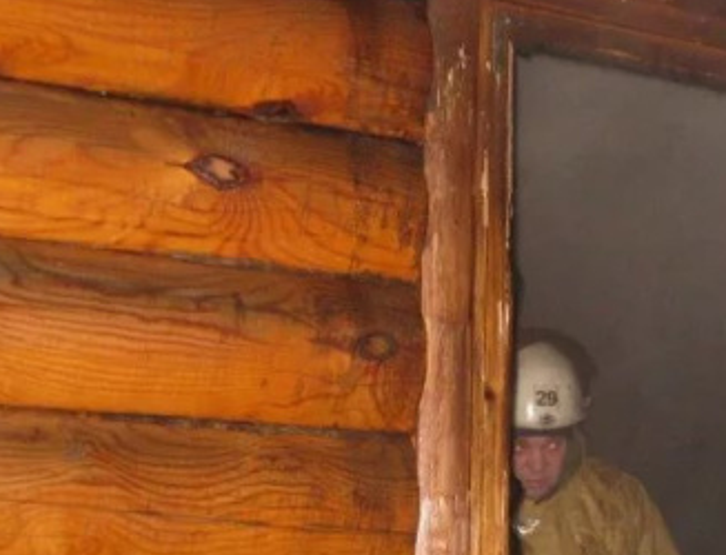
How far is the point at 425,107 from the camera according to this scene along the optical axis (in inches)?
111

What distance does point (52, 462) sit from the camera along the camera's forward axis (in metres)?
2.47

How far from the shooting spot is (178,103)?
8.73 feet

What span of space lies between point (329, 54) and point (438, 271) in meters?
0.59

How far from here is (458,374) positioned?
8.90 ft

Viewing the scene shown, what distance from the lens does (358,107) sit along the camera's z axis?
2.77 meters

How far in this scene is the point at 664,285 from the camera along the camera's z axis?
8.38m

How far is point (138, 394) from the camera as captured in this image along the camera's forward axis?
8.33ft

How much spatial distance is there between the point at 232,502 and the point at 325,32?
3.75 feet

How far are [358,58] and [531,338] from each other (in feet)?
9.34

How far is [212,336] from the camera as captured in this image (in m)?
2.59

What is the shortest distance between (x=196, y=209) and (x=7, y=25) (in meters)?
0.56

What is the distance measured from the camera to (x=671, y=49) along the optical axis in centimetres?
312

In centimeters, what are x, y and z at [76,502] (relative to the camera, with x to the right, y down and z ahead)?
(-61, 49, 246)

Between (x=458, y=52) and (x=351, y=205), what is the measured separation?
0.49 m

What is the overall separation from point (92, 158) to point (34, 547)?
0.85 m

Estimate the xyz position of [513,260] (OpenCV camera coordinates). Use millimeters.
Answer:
(394, -42, 2886)

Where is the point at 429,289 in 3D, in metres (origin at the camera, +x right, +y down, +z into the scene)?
(0.17, 0.03, 2.73)
